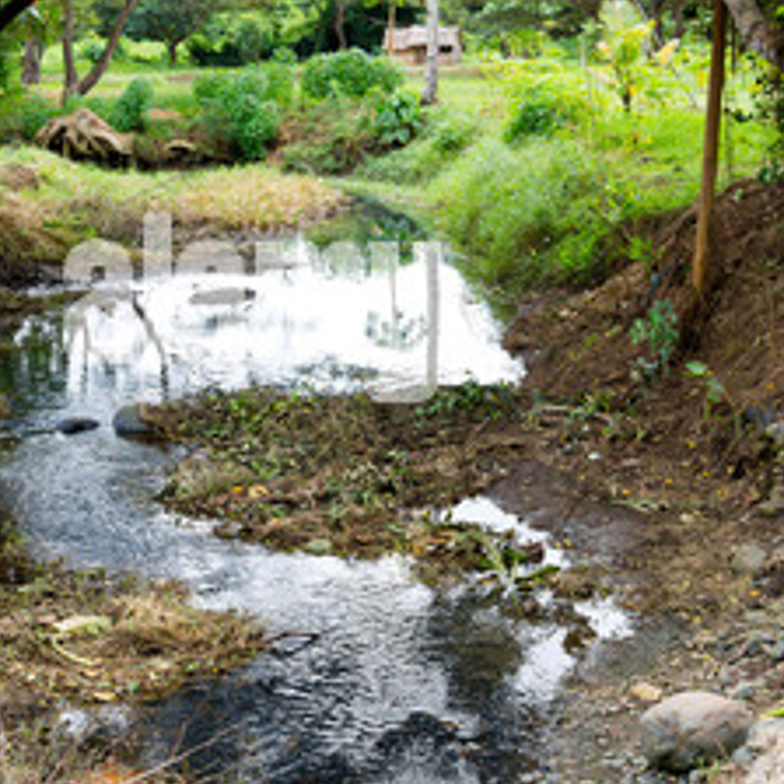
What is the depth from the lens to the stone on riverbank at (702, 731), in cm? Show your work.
Opposite edges: (639, 731), (750, 731)
Physical size across the view ≈ 37.6 cm
Apparent size = 750 - 639 = 111 px
Focal length ≈ 1250 px
Distance from the camera = focal length × physical size / apparent size = 1250 × 37.6 / 111 = 423.4 cm
